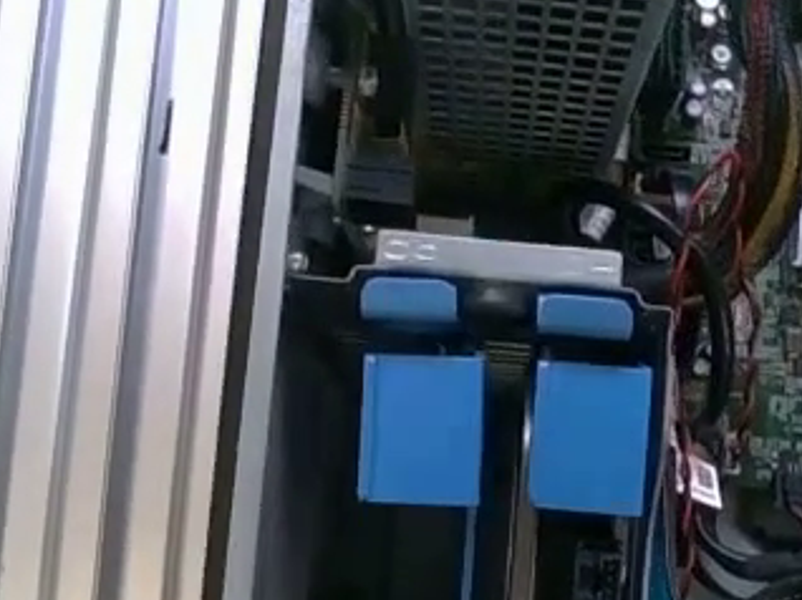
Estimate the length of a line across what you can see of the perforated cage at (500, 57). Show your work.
Actual size ~ 4.9 cm
Edges: (415, 49), (643, 71)
Size in pixels = sqrt((643 - 415)**2 + (71 - 49)**2) = 229 px
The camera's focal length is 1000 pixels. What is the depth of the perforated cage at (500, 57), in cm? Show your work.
Depth = focal length * actual size / size in pixels = 1000 * 4.9 / 229 = 21.4 cm
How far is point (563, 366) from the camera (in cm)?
17.6
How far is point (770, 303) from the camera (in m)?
0.32
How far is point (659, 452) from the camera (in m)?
0.19
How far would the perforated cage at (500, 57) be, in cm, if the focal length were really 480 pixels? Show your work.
Depth = focal length * actual size / size in pixels = 480 * 4.9 / 229 = 10.3 cm
